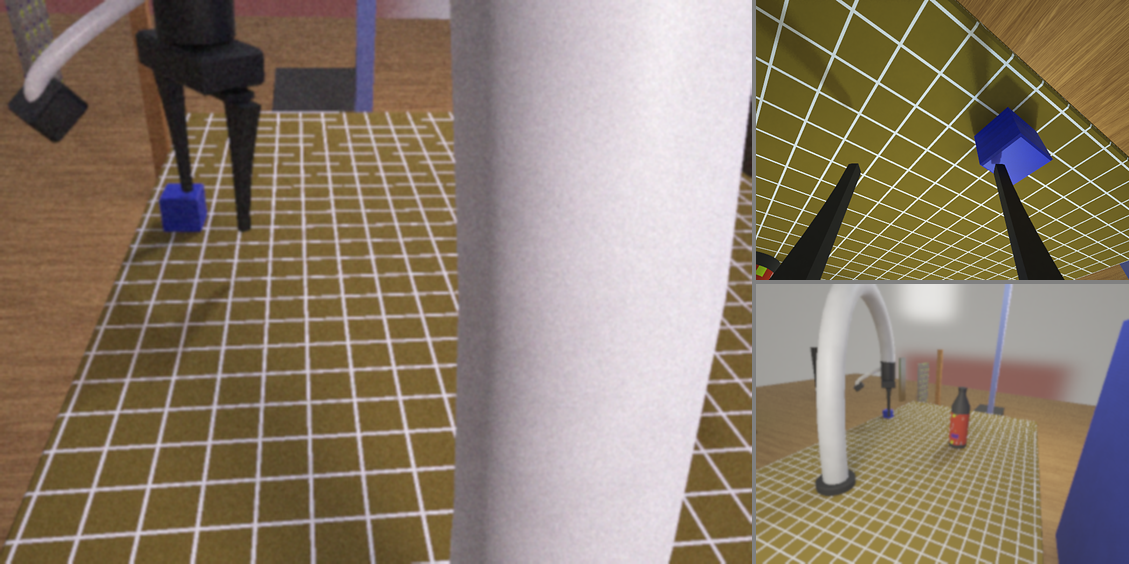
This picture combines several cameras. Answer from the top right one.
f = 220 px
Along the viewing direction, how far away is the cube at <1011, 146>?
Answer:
about 14.2 cm
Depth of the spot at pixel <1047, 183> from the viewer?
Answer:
about 21.9 cm
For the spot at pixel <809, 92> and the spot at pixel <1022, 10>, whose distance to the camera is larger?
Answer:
the spot at pixel <1022, 10>
